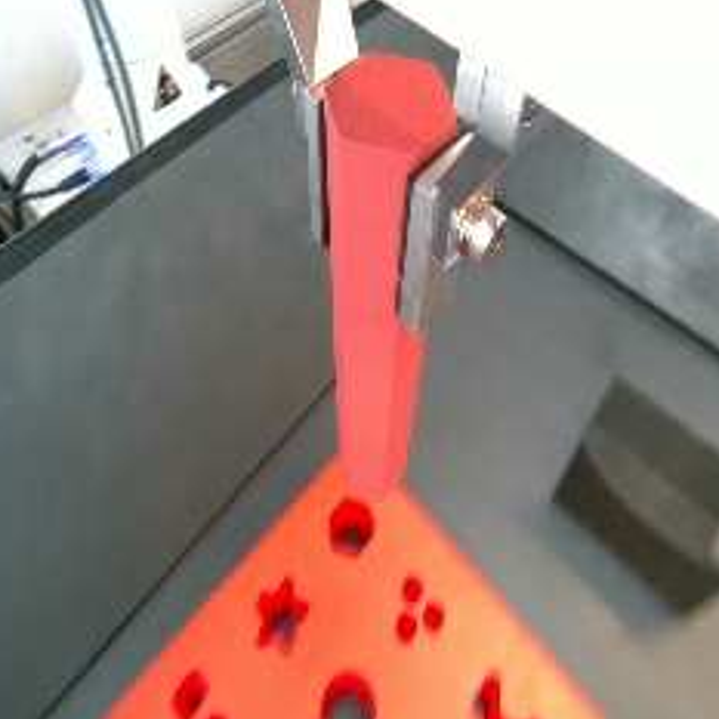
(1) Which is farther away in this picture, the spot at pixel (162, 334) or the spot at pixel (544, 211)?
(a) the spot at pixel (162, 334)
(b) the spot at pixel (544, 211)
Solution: (b) the spot at pixel (544, 211)
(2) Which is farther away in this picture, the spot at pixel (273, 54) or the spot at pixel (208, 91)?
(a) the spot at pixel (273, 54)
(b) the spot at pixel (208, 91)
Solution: (a) the spot at pixel (273, 54)
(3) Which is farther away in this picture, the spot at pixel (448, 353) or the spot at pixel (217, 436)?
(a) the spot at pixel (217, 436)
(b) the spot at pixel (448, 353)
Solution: (b) the spot at pixel (448, 353)
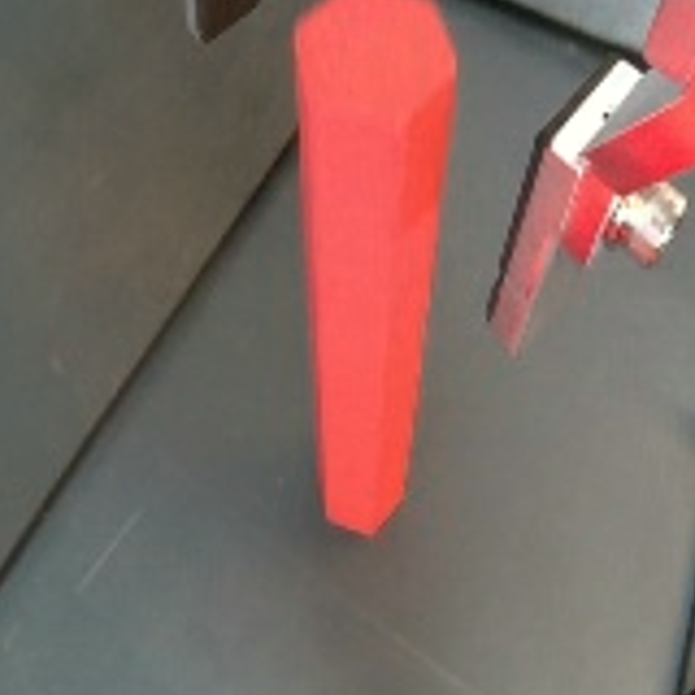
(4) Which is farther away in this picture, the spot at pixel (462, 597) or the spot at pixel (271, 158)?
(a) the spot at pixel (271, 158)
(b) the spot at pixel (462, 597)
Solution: (a) the spot at pixel (271, 158)
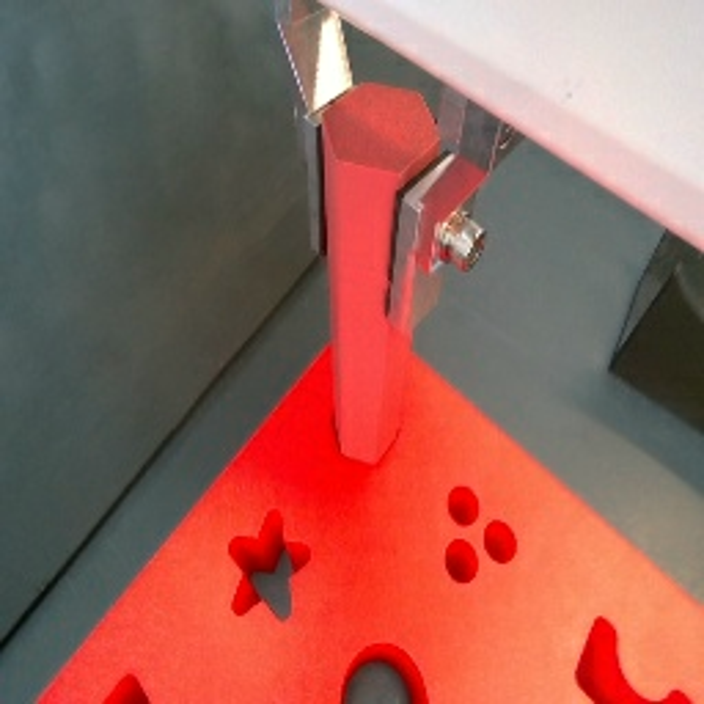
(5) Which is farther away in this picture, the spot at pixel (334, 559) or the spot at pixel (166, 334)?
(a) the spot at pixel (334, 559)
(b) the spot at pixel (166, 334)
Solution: (b) the spot at pixel (166, 334)
